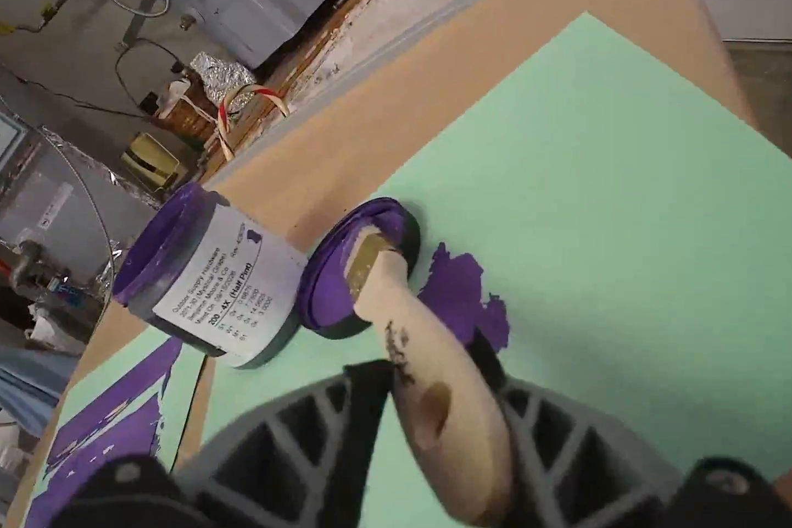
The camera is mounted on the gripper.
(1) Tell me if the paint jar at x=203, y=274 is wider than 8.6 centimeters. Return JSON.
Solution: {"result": false}
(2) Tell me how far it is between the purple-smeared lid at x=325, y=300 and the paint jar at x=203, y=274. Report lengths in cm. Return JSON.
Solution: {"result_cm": 5.7}
